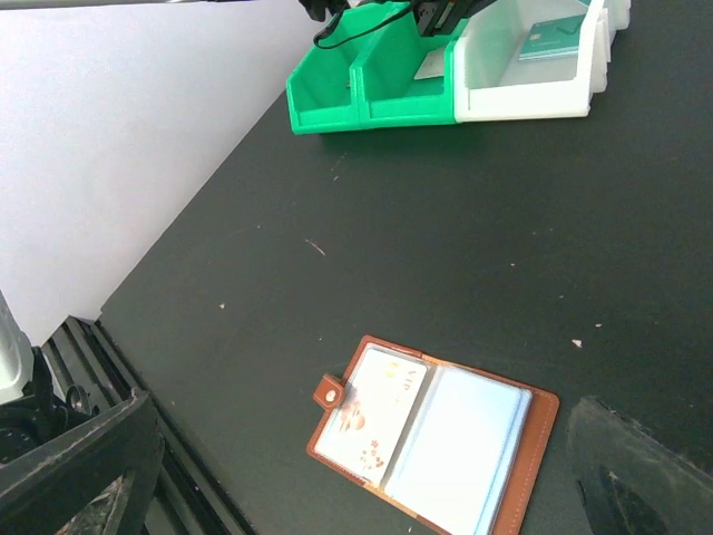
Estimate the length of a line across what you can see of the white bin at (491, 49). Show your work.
Real span ≈ 12.8 cm
Opposite edges: (455, 61), (608, 61)
Span in the image = 608 - 455 = 153 px
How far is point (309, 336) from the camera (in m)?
0.407
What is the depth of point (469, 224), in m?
0.384
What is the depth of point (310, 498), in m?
0.319
